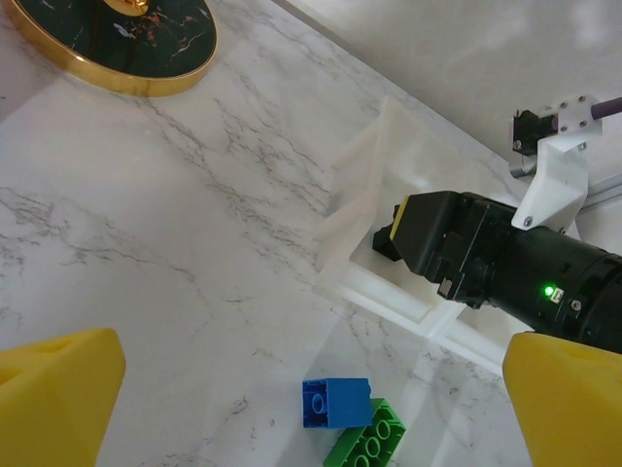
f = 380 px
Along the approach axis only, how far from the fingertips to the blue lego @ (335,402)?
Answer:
99mm
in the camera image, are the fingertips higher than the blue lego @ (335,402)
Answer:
yes
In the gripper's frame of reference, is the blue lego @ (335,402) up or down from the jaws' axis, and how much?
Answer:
155mm down
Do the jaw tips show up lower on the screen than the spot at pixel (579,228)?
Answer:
yes
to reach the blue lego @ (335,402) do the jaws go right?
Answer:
yes
